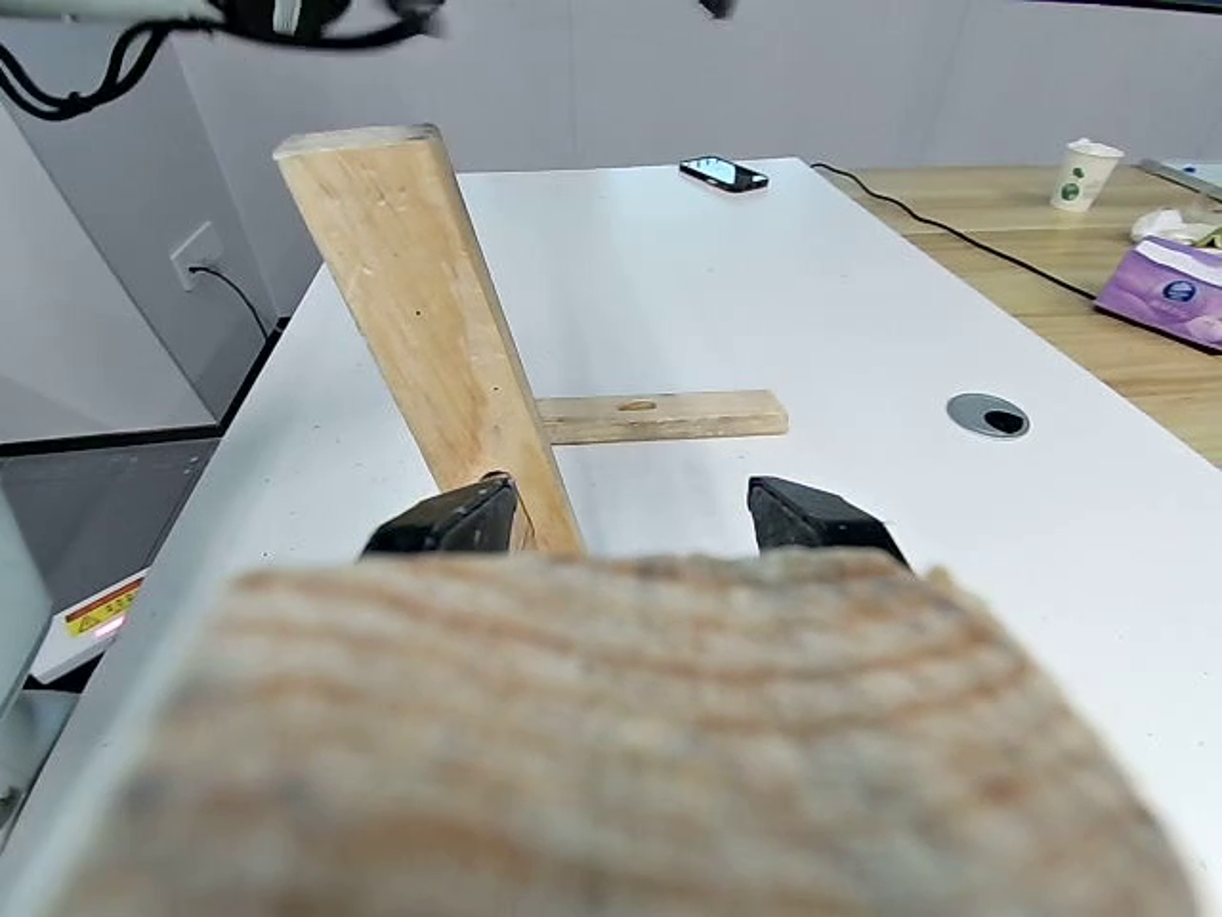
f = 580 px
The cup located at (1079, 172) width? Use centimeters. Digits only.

6.5

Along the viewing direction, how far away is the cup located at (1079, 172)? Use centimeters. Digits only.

87.7

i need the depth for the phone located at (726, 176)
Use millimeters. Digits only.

916

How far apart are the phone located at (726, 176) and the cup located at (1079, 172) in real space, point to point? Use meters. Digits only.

0.535

